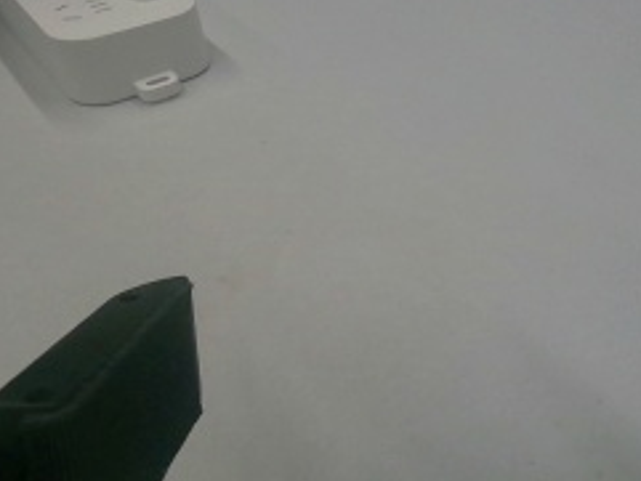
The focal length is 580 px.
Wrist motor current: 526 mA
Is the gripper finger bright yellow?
No, it's dark green.

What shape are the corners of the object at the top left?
Its corners are rounded.

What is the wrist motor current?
The wrist motor current is 526 mA.

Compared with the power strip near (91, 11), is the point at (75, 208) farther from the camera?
No

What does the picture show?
A white object with rounded corners and slots in its top, possibly a power strip, lies on a pale surface, with a dark green gripper finger at the lower left.

